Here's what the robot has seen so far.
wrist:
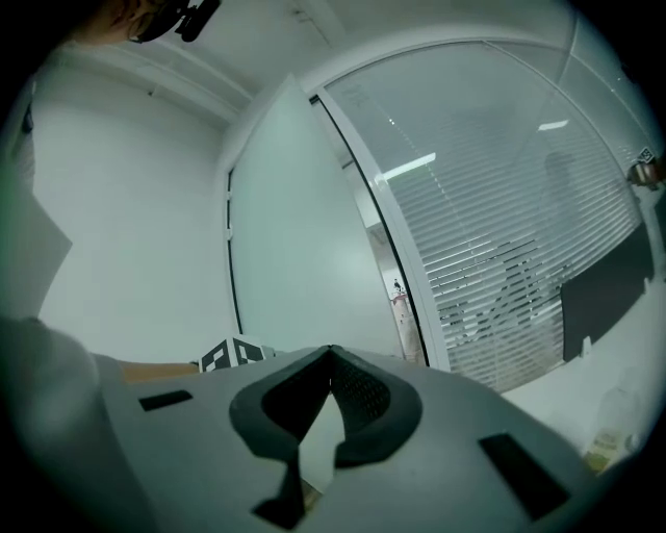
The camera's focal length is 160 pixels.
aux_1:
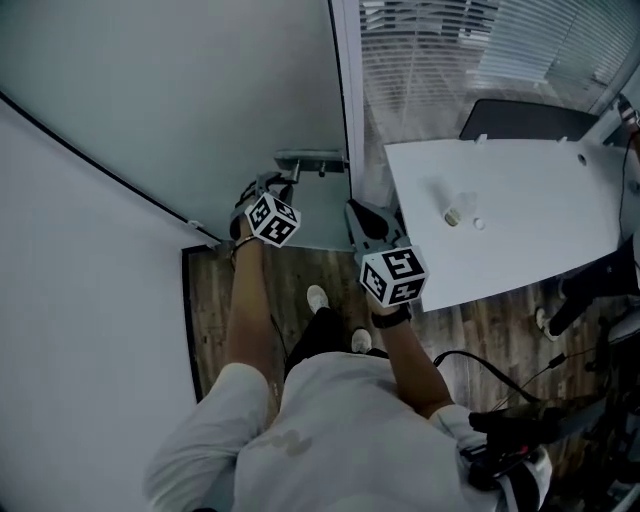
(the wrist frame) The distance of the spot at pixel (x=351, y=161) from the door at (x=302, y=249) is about 0.41 m.
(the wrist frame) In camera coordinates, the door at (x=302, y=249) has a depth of 0.64 m.
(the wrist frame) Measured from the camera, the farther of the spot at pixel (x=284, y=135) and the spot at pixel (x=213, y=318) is the spot at pixel (x=213, y=318).
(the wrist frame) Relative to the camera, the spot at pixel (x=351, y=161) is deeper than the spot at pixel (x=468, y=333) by 0.21 m.
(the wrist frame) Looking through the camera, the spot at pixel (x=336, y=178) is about 0.58 m away.
